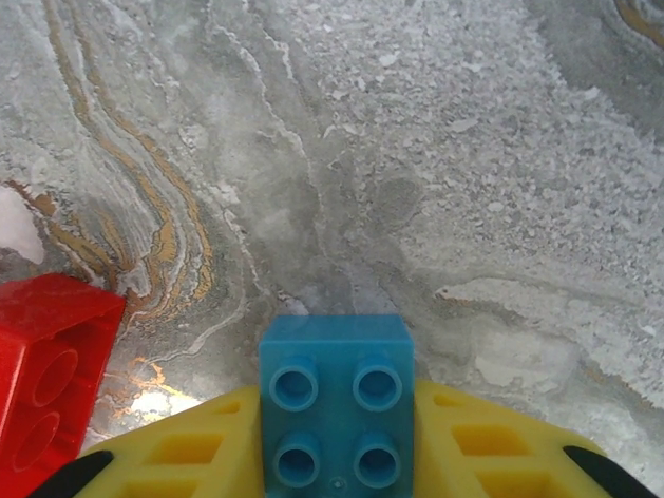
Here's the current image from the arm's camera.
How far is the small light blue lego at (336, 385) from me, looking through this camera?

0.085 meters

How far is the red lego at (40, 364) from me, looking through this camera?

0.077 meters

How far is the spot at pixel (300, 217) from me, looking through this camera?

0.099 meters

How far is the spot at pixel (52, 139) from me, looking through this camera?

0.099 meters

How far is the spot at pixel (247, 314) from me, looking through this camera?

0.102 meters

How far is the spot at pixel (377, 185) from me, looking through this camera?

0.097 meters

